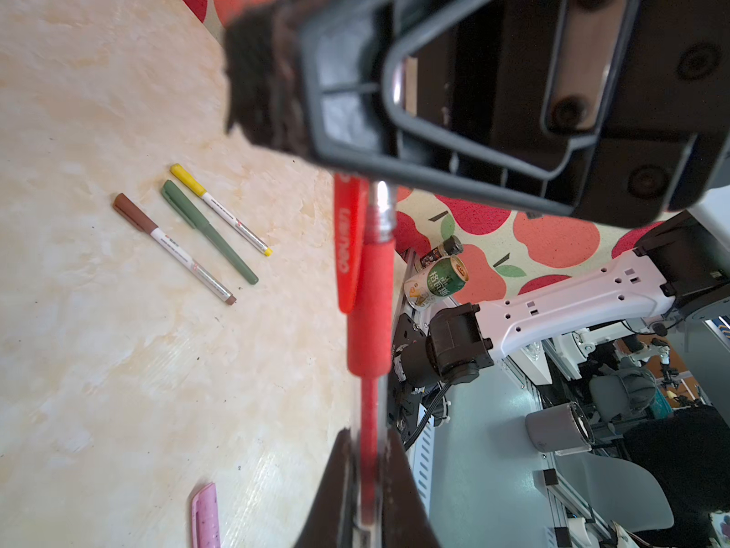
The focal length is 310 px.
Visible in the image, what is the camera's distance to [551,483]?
2.184 ft

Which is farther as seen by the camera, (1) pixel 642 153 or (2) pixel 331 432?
(2) pixel 331 432

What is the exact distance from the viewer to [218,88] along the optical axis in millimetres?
481

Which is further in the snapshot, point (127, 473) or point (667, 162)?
point (127, 473)

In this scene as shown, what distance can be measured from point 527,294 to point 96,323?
44.3 centimetres

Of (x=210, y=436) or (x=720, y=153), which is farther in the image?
(x=210, y=436)

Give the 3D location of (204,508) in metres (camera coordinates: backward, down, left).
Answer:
(-0.235, 0.166, 0.121)

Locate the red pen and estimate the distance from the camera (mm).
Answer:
[369, 332], 69 mm

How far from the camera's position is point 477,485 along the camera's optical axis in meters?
0.503

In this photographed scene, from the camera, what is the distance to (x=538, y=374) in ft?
2.906

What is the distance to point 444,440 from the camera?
0.492m

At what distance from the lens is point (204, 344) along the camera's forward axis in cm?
29.6

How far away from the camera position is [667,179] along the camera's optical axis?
7.1cm

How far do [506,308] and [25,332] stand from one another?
1.475 feet

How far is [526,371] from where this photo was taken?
883mm

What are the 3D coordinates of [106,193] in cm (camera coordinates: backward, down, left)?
(-29.2, -7.1, 24.6)

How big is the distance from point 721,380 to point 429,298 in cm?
58.9

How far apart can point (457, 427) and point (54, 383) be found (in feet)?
1.714
